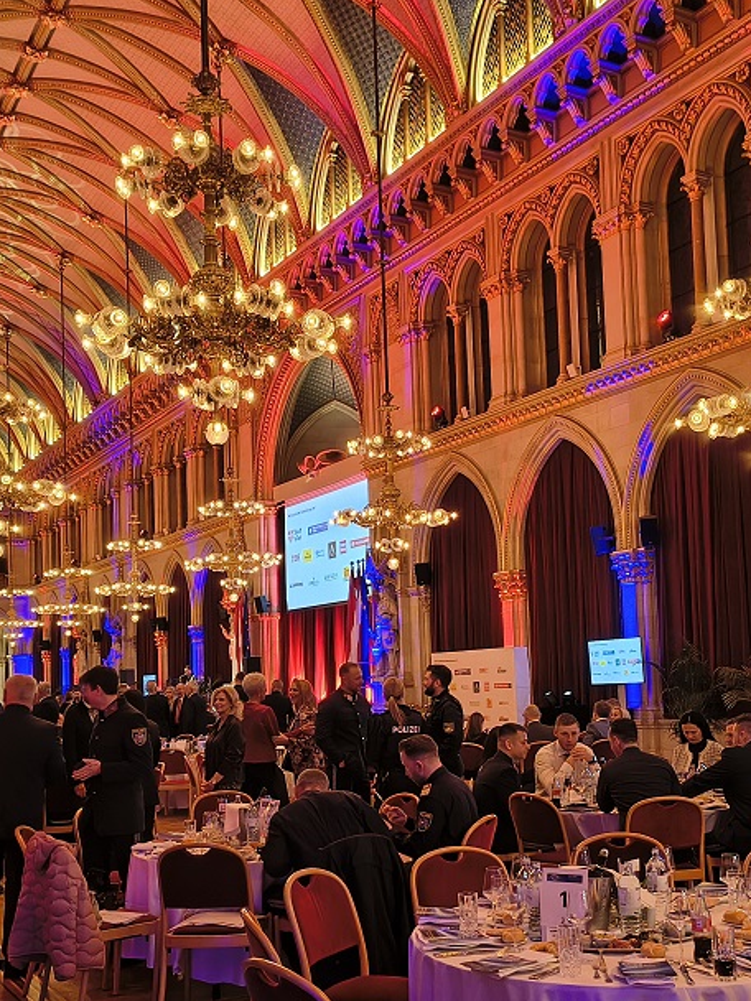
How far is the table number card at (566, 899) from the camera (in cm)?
387.9
